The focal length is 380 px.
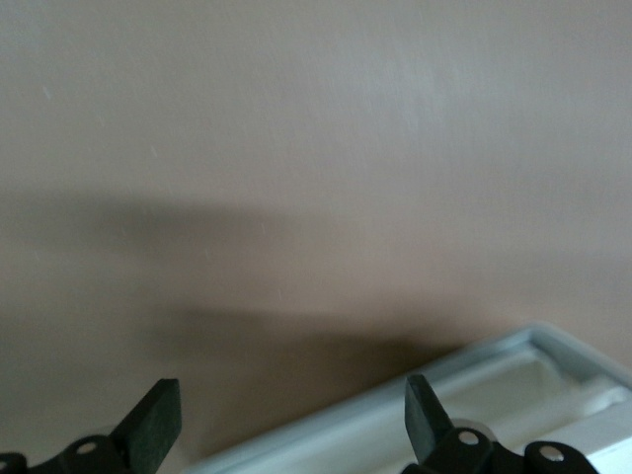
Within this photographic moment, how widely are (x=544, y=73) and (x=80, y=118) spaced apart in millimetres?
274

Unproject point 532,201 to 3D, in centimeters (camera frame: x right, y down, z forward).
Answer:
(14.0, -2.6, 24.9)

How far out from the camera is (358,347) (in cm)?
26.3

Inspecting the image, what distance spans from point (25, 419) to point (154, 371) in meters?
0.09

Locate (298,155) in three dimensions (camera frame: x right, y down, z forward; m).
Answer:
(-0.012, -0.052, 0.230)

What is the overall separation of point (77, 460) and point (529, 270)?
0.27 meters

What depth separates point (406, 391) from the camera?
146 millimetres

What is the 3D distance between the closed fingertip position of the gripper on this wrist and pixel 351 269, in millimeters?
101

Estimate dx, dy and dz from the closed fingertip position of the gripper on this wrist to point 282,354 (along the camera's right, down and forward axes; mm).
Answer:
(-14, 14, 96)

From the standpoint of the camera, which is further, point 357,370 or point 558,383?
point 357,370

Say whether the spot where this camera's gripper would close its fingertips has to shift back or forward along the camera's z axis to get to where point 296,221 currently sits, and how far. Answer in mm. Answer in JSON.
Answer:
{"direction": "forward", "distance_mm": 75}

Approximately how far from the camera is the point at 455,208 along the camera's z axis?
9.68 inches

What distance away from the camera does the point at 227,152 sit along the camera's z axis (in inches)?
8.91

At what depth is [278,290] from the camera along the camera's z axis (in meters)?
0.25

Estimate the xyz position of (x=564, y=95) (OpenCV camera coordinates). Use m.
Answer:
(0.151, -0.090, 0.234)

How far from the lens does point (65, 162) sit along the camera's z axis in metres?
0.22

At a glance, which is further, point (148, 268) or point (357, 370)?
point (357, 370)

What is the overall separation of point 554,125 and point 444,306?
134mm

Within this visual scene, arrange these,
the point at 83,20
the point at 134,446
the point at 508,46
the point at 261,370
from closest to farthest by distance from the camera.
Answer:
the point at 134,446 → the point at 83,20 → the point at 508,46 → the point at 261,370

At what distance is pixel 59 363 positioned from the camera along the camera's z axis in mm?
249

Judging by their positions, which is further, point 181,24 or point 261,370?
point 261,370

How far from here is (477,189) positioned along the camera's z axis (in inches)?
9.61

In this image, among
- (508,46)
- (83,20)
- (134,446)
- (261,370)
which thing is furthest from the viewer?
(261,370)

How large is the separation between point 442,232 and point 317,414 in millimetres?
153

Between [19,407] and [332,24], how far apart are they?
315 mm

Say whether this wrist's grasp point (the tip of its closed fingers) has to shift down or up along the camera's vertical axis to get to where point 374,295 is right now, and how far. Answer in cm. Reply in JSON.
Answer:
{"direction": "up", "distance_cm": 2.6}

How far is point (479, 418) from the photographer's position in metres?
0.23
